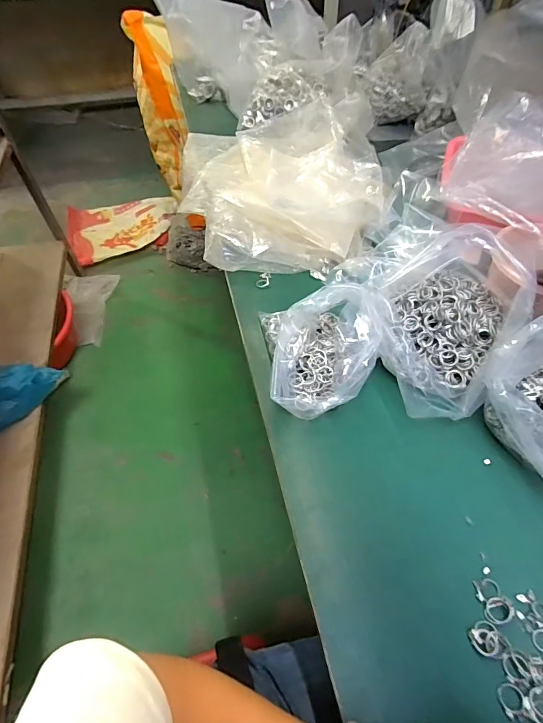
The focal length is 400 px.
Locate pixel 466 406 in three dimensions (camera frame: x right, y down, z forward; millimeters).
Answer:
(230, 53, 474)

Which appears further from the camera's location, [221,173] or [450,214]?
[221,173]

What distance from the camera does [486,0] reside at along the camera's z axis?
1.74m

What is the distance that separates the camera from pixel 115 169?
2.46 metres

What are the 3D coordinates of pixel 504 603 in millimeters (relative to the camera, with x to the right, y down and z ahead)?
(219, 228, 378)

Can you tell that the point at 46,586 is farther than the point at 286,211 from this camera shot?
Yes

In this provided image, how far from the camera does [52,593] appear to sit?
1.00 meters

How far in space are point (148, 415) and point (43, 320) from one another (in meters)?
0.45

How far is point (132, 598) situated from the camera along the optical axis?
1002 mm

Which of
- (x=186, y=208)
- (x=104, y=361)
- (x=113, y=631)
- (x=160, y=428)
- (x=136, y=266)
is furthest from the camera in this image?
(x=136, y=266)

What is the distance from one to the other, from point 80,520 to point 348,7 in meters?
2.67

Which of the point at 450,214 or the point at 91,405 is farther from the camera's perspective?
the point at 91,405

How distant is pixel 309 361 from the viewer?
0.52 m

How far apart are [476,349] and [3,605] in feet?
3.30

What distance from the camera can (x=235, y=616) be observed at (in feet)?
3.20

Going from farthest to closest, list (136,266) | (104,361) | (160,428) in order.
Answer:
(136,266)
(104,361)
(160,428)

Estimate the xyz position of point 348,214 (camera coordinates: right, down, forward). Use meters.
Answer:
(0.135, -0.259, 0.705)

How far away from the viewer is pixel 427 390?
1.623ft

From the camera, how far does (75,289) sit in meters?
1.57

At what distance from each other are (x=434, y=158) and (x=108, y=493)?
3.865 ft

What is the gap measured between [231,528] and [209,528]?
0.195ft

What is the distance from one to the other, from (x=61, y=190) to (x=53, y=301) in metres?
1.33

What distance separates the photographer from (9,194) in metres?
2.10
